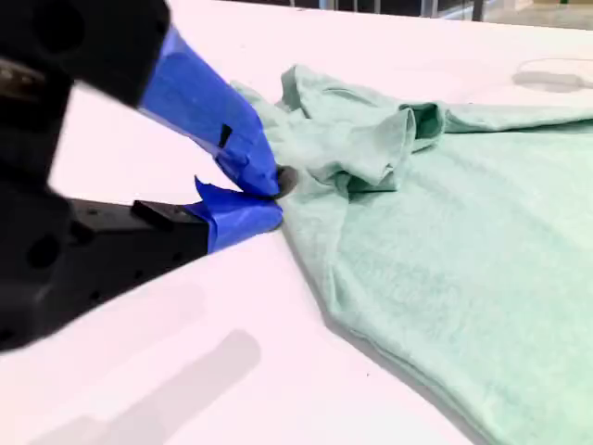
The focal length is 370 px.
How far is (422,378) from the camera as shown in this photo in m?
0.097

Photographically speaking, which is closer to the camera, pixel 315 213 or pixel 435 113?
pixel 315 213

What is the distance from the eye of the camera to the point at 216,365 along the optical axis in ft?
0.351

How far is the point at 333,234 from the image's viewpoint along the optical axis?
5.58 inches

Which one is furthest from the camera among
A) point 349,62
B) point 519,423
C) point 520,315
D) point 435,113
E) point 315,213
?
point 349,62

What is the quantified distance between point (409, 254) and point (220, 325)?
7.1 centimetres

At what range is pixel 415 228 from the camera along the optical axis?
146 millimetres

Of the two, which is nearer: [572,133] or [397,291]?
[397,291]

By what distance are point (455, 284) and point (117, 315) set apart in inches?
4.55

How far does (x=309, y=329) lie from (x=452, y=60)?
310 mm

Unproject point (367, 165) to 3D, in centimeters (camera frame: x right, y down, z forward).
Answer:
(3.1, -2.8, 16.4)

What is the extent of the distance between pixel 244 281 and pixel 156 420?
5.2 centimetres

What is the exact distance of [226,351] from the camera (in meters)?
0.110

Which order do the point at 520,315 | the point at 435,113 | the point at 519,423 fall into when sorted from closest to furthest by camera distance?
the point at 519,423, the point at 520,315, the point at 435,113

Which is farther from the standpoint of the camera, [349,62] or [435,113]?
[349,62]

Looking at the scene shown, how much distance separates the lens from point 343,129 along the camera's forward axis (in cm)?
21.0

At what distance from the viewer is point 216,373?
0.345ft

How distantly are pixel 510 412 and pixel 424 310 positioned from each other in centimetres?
3.5

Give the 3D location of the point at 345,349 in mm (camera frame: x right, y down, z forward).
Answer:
(14, 36, 107)

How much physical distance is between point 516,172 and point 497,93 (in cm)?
11.1

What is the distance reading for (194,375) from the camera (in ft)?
0.345

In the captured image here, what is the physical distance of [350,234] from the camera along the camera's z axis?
5.74 inches

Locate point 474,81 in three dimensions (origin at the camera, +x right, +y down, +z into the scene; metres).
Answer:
(0.133, -0.111, 0.275)
